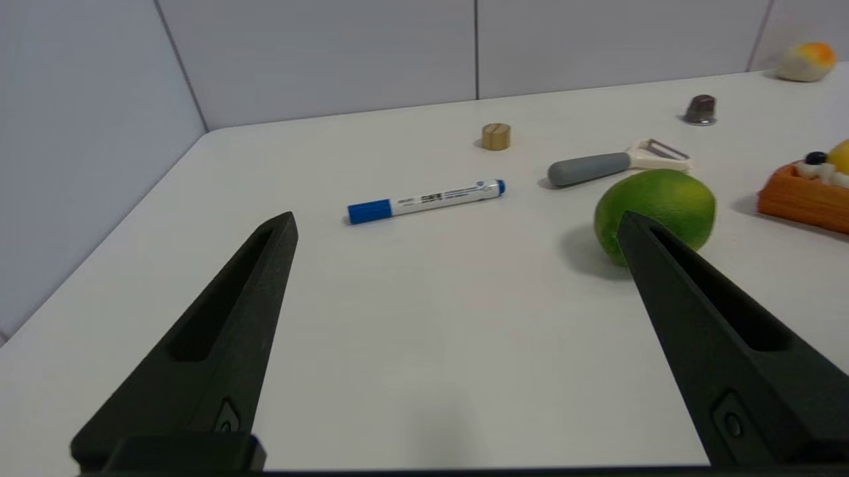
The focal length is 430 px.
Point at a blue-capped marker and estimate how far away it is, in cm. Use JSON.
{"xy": [381, 209], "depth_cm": 37.6}
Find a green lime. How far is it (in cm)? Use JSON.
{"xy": [658, 193], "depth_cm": 26.7}
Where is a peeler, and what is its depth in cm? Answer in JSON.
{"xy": [650, 154], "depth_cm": 44.5}
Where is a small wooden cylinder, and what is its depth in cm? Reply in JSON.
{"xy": [496, 130], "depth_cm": 47.6}
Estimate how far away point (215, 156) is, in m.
0.54
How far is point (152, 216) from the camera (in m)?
0.43
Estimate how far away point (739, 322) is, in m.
0.09
